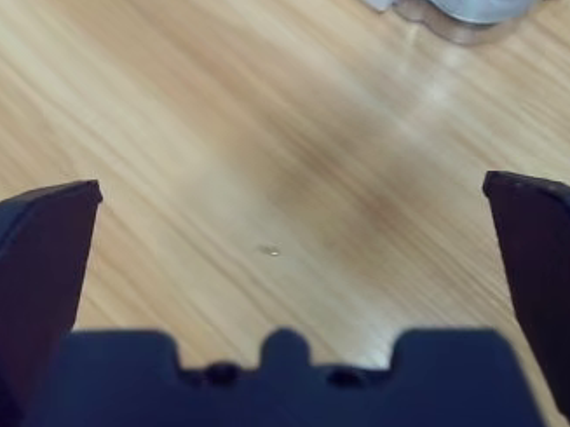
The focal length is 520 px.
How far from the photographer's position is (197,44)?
1.069ft

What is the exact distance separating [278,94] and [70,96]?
0.437 ft

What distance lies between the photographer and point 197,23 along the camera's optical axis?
32.8 centimetres

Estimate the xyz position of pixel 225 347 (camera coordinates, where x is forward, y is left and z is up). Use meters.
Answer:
(0.294, 0.034, -0.076)

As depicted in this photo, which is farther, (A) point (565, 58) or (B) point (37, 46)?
(B) point (37, 46)

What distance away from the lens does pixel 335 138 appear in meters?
0.307

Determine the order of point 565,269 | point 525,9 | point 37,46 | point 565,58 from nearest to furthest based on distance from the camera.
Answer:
point 565,269, point 525,9, point 565,58, point 37,46

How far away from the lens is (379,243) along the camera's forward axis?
0.295 metres

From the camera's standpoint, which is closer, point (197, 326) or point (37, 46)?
point (197, 326)

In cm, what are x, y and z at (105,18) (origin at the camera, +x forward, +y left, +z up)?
(33.5, 11.7, 12.7)

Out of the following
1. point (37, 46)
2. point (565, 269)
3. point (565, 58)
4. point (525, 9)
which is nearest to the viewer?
point (565, 269)

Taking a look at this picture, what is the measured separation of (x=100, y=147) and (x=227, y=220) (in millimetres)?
94

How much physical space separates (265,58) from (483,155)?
14.3cm

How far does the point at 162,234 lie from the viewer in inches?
12.14

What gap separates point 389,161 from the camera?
11.87 inches

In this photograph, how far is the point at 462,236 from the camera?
29.0 centimetres

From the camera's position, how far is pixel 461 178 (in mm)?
296

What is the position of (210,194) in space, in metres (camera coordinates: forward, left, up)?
(0.310, 0.045, 0.011)

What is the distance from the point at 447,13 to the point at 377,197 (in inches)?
4.29

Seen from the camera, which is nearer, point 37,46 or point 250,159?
point 250,159

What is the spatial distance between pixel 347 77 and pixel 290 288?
131mm

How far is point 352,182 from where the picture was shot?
11.88 inches

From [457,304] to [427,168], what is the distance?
0.256 feet
